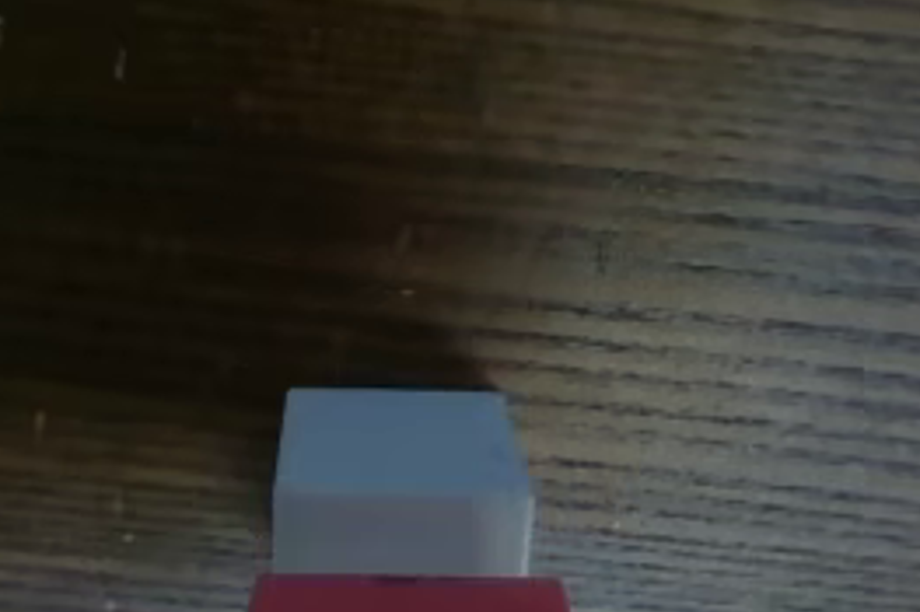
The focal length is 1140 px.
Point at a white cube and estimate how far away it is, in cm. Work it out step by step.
Location: (404, 491)
Opposite edges: (278, 479), (530, 486)
Apparent span = sqrt((530 - 278)^2 + (486 - 479)^2) = 252 px
Physical span: about 2.4 cm
Distance from the camera = focal length * physical span / apparent span = 1140 * 2.4 / 252 = 10.9 cm
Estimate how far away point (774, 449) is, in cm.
14.1
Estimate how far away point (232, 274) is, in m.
0.131
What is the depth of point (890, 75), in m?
0.127
